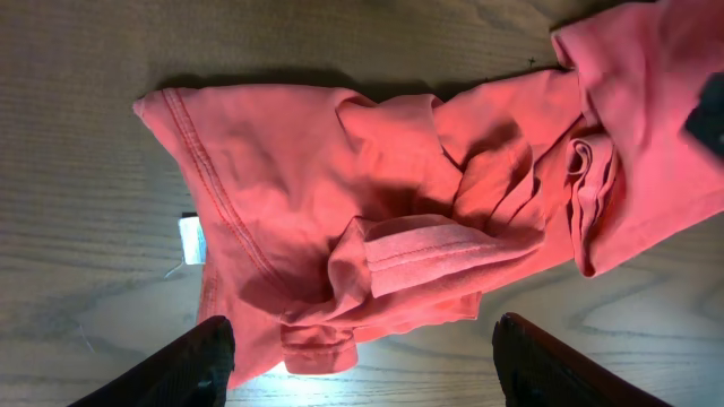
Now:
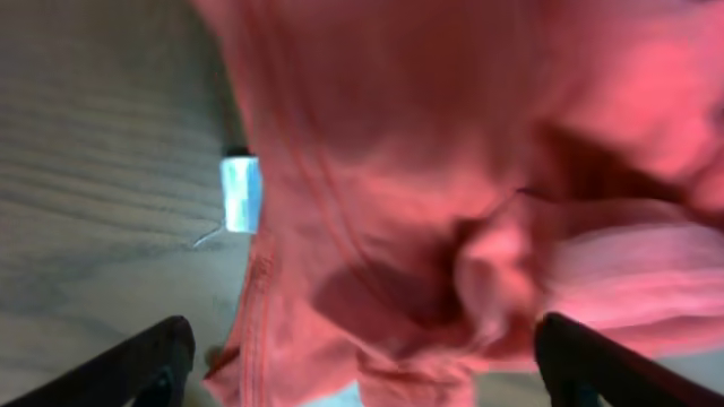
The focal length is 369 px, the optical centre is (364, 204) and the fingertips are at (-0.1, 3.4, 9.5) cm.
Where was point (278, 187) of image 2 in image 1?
[210, 230]
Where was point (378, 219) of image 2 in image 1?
[277, 244]
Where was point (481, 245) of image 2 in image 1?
[338, 251]
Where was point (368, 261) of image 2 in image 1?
[273, 269]
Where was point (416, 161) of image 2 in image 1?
[296, 207]
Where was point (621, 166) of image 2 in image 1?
[417, 197]
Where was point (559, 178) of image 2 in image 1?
[383, 207]
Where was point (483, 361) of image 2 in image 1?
[353, 323]
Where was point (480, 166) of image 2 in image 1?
[332, 205]
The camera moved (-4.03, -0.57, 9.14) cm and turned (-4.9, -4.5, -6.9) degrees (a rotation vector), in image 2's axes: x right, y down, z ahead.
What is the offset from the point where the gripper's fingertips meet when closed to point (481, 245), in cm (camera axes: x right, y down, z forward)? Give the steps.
Match in image 1: (338, 251)
Lens distortion: small
With the camera's turn undone = (338, 251) rotated by (4.9, 4.5, 6.9) degrees = (364, 217)
Shift in x = 364 - 481 = -117 px
Pixels from centre = 364 - 364 = 0 px
Depth = (focal length * move right - pixels from centre * move ahead) / shift = (369 * (-4.03) - 0 * 9.14) / (-117) = (-1487.07 - 0) / (-117) = -1487.07 / (-117) = 12.7 cm
Right of the camera = (x - centre x) * depth / focal length = (481 - 364) * 12.7 / 369 = 4.0 cm
Down from the camera = (y - centre y) * depth / focal length = (245 - 204) * 12.7 / 369 = 1.4 cm
Offset = (right, down, depth) - fingertips = (4.0, 1.4, 12.7) - (-0.1, 3.4, 9.5) = (4.1, -2.0, 3.2) cm
Would the fingertips close on that exact spot? no
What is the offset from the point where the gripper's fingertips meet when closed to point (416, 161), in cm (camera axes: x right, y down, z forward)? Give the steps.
Match in image 1: (296, 207)
Lens distortion: small
With the camera's turn undone = (296, 207) rotated by (4.9, 4.5, 6.9) degrees = (327, 169)
Shift in x = 327 - 416 = -89 px
Pixels from centre = 327 - 364 = -37 px
Depth = (focal length * move right - pixels from centre * move ahead) / shift = (369 * (-4.03) - (-37) * 9.14) / (-89) = (-1487.07 - (-338.18)) / (-89) = -1148.89 / (-89) = 12.9 cm
Right of the camera = (x - centre x) * depth / focal length = (416 - 364) * 12.9 / 369 = 1.8 cm
Down from the camera = (y - centre y) * depth / focal length = (161 - 204) * 12.9 / 369 = -1.5 cm
Offset = (right, down, depth) - fingertips = (1.8, -1.5, 12.9) - (-0.1, 3.4, 9.5) = (1.9, -4.9, 3.4) cm
Would the fingertips close on that exact spot? no
